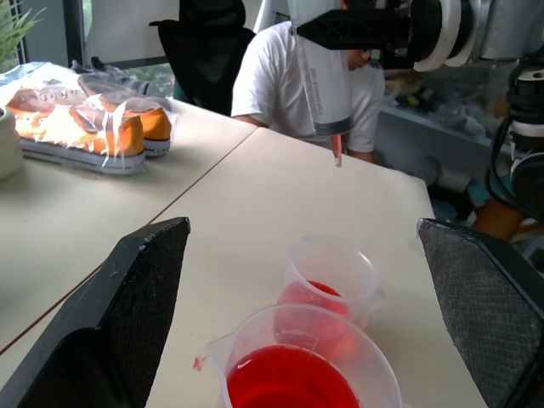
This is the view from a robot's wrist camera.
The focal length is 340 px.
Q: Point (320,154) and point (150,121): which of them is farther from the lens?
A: That would be point (320,154).
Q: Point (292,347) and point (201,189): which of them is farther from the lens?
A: That would be point (201,189).
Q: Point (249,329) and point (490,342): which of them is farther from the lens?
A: That would be point (249,329).
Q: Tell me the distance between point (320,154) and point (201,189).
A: Roughly 0.322m in a straight line.
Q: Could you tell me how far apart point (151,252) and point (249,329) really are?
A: Somewhere around 0.139m.
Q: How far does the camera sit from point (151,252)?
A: It's roughly 0.074m from the lens.
